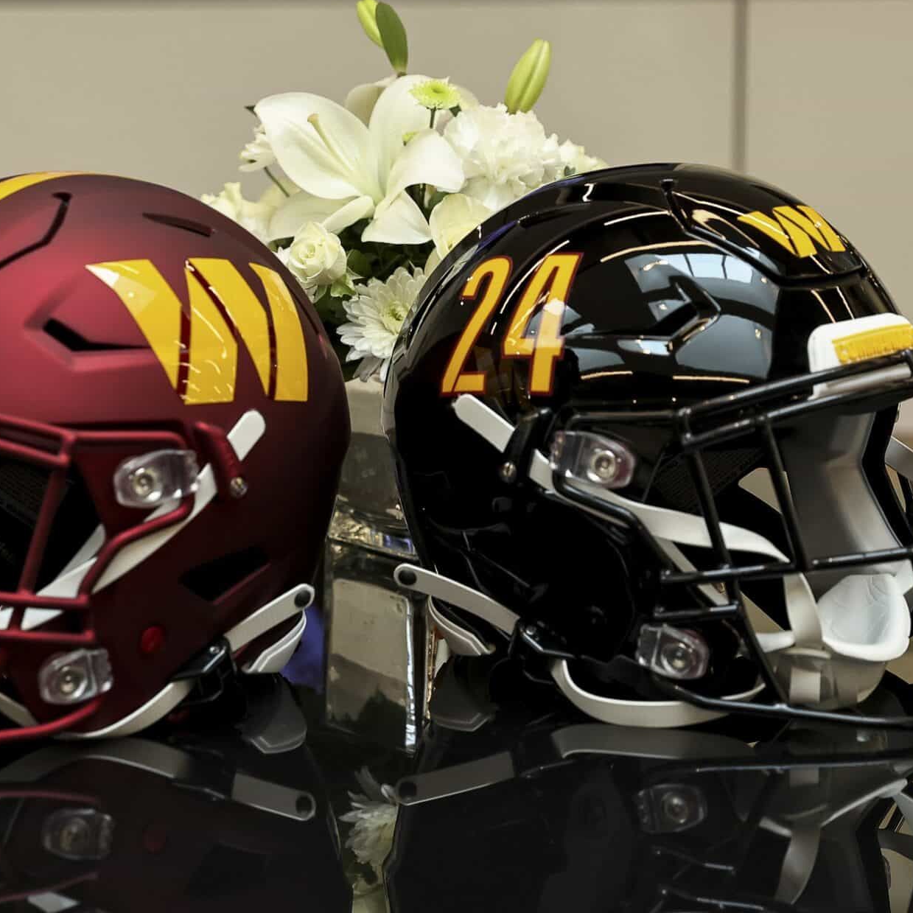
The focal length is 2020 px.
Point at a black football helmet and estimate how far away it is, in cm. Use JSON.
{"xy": [684, 458], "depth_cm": 92.6}
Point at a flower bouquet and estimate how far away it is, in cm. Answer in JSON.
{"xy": [390, 182], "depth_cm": 113.7}
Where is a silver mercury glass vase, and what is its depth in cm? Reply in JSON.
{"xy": [373, 595], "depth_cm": 110.8}
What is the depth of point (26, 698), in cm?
89.4
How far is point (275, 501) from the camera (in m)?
0.961
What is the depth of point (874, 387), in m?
0.909
